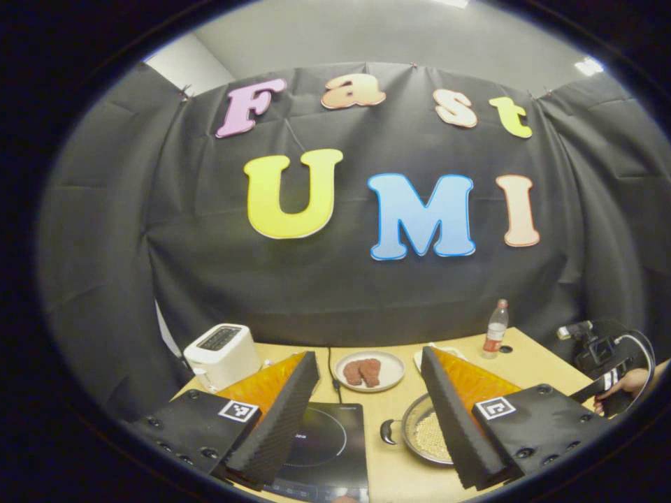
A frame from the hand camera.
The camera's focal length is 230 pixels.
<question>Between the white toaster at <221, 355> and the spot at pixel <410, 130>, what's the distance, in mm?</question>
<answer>That's roughly 996 mm.</answer>
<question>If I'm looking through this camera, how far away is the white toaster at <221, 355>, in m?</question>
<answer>That's 0.456 m.</answer>
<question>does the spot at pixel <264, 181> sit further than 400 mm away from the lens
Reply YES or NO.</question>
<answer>YES.</answer>
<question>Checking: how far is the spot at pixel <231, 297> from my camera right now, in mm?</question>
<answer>Around 776 mm.</answer>
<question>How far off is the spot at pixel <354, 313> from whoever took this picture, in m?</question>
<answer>0.743 m.</answer>
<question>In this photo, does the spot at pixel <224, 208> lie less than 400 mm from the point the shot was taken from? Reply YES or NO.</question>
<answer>NO.</answer>
